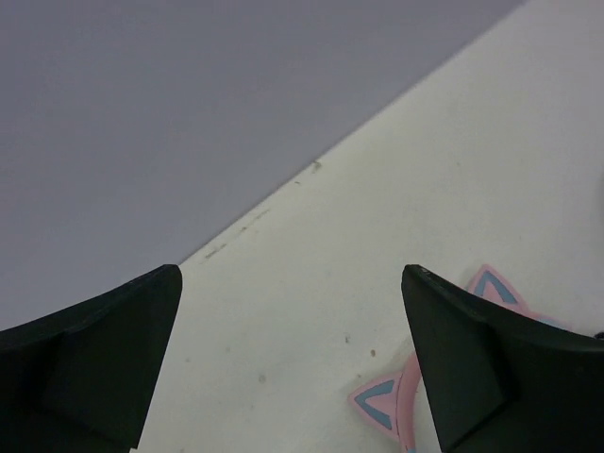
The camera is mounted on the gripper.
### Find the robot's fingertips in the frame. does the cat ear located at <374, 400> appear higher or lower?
lower

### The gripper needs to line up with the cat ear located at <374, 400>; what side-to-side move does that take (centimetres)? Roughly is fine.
7 to the right

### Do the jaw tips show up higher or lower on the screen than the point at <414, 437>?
higher

